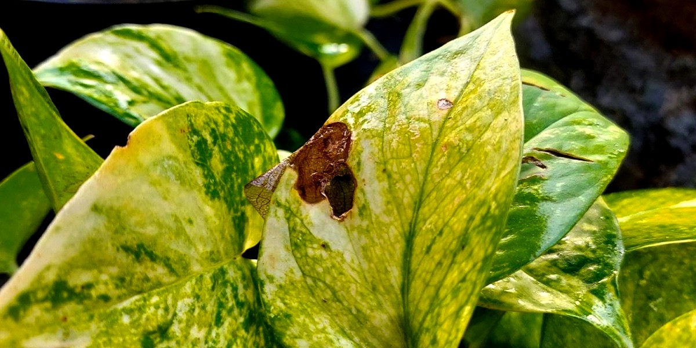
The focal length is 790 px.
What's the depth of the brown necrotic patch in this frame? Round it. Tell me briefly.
The brown necrotic patch sits 0.19 meters from the camera.

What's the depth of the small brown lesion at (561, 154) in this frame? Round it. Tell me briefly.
The small brown lesion at (561, 154) sits 0.22 meters from the camera.

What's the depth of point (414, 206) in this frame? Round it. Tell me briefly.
Point (414, 206) sits 0.19 meters from the camera.

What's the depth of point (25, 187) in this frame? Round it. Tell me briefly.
Point (25, 187) sits 0.26 meters from the camera.

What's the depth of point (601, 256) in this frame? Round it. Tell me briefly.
Point (601, 256) sits 0.21 meters from the camera.

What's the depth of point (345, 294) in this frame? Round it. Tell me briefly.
Point (345, 294) sits 0.19 meters from the camera.

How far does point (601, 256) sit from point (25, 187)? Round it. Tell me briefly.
Measured point to point, point (25, 187) and point (601, 256) are 0.18 meters apart.

